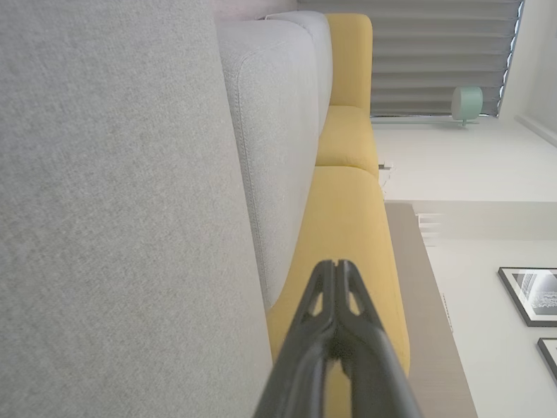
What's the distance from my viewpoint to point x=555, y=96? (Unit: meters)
2.824 meters
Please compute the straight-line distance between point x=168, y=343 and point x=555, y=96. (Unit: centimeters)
381.2 centimeters
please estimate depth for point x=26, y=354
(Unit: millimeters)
147 millimeters
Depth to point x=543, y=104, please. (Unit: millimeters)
3008 millimeters
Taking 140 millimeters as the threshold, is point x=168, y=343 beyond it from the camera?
Yes
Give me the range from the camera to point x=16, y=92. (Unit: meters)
0.149 meters
